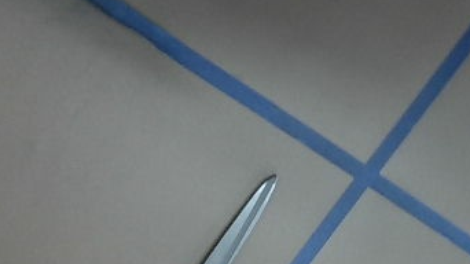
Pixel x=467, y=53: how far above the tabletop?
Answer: Relative to the tabletop, the height of pixel x=467, y=53 is 0.000 m.
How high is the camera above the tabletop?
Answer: The lens's height over the tabletop is 0.340 m.
